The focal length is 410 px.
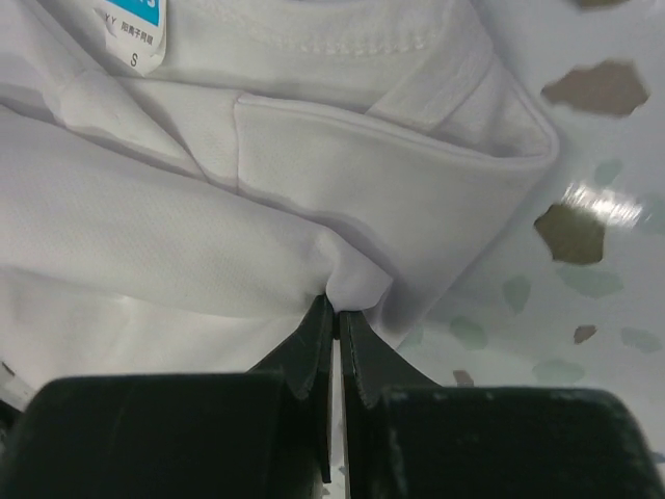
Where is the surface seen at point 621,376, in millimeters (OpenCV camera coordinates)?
(90, 39, 130)

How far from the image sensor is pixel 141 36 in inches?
4.76

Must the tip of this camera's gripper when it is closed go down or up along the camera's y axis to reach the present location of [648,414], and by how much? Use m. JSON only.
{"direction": "down", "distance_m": 0.035}

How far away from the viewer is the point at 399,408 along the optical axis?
0.033m

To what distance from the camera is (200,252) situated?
13.2 cm

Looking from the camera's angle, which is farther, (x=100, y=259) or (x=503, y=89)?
(x=100, y=259)

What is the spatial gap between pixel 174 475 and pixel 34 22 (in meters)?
0.156

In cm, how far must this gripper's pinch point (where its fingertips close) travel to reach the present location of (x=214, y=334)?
5.2

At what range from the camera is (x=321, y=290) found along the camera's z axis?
0.452 ft

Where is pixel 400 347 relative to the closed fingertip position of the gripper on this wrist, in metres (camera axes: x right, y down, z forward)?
(0.025, 0.018, 0.010)

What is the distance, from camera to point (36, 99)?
0.463 feet

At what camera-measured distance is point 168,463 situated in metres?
0.030

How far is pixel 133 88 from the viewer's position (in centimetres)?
13.0

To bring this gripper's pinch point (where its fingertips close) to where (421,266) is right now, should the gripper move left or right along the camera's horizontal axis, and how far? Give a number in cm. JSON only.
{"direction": "right", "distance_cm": 2.7}

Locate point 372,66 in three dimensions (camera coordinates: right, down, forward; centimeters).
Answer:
(0.8, -4.8, 10.4)

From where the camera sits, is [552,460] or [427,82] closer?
[552,460]

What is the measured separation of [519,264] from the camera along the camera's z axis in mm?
122

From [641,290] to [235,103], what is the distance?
4.99 inches

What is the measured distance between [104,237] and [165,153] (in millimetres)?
35

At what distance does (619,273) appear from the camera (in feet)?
0.368

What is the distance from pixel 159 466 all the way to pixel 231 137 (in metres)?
0.109

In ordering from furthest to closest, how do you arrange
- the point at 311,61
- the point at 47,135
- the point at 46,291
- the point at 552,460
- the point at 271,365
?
the point at 46,291 → the point at 47,135 → the point at 311,61 → the point at 271,365 → the point at 552,460

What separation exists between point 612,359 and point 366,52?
11.8 centimetres

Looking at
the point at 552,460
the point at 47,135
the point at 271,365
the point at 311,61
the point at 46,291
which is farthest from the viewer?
the point at 46,291

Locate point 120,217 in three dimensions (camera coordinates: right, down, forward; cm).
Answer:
(-7.3, -1.3, 13.3)

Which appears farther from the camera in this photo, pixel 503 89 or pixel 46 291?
pixel 46 291

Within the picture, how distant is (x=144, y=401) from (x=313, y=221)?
101 millimetres
